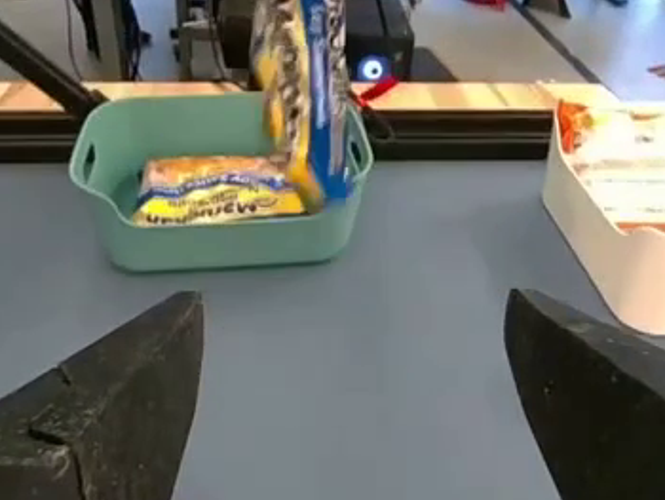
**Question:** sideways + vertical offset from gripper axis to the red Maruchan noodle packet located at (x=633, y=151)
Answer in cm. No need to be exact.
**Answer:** right 24 cm and down 6 cm

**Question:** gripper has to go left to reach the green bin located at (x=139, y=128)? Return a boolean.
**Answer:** true

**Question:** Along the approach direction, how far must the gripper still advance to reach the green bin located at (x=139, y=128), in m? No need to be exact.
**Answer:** approx. 0.40 m

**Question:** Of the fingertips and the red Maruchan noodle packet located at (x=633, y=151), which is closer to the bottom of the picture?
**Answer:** the fingertips

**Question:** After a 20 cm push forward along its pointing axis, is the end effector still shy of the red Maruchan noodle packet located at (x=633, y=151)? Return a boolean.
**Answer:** true

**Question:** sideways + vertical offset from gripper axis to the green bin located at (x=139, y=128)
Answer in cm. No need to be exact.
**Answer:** left 15 cm and down 5 cm

